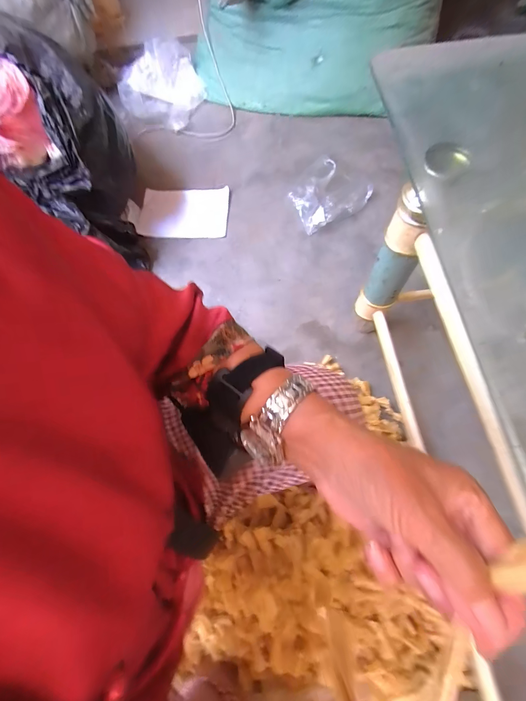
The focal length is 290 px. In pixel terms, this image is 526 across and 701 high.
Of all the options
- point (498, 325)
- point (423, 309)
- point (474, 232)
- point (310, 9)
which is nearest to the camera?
point (498, 325)

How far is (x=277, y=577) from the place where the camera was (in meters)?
0.406

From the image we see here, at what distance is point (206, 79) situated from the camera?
3.789 ft

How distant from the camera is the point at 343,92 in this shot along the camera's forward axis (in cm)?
104.2

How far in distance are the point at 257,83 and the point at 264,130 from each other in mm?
175

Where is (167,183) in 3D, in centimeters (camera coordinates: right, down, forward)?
(-32.6, -56.9, 100.5)

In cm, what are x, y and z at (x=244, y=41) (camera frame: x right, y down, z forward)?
(-6.8, -112.9, 107.7)

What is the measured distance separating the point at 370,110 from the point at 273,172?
0.418 m

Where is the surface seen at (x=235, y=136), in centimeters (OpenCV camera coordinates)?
(-10.1, -79.3, 109.3)

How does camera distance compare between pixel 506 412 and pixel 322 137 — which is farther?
pixel 322 137

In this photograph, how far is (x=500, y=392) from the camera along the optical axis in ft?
0.875

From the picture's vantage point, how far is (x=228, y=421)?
251 millimetres

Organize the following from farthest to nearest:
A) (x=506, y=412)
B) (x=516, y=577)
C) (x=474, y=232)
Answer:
(x=474, y=232) > (x=506, y=412) > (x=516, y=577)

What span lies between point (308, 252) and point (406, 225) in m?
0.453

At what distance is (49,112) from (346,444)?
855 millimetres

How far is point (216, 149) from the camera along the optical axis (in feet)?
3.524

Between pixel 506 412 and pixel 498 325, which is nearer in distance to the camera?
pixel 506 412

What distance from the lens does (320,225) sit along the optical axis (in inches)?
34.96

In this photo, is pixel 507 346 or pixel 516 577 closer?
pixel 516 577

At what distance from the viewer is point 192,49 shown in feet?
4.182

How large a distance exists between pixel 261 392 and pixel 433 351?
0.647 meters

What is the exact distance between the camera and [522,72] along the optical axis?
1.470ft

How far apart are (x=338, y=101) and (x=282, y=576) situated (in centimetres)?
140.2
